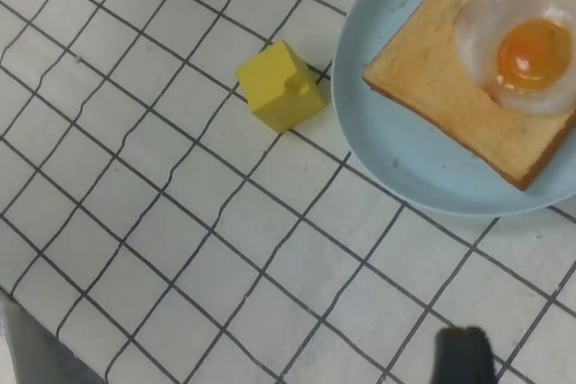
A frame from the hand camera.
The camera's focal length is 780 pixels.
Operator: Is the breadth of the yellow block seen at column 277, row 80 smaller than 90 mm?
Robot: yes
